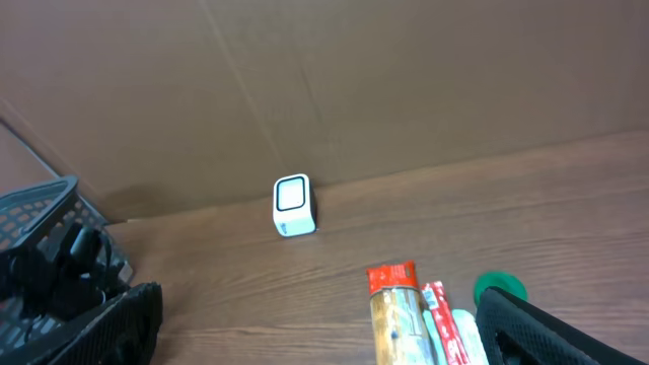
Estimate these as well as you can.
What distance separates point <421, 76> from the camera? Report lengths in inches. 26.0 in.
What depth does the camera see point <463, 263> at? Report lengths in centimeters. 58.0 cm.
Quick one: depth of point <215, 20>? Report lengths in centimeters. 63.5 cm.
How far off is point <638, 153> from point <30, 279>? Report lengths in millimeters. 1033 mm.
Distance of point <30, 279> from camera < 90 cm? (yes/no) Yes.
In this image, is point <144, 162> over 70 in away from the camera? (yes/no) No.
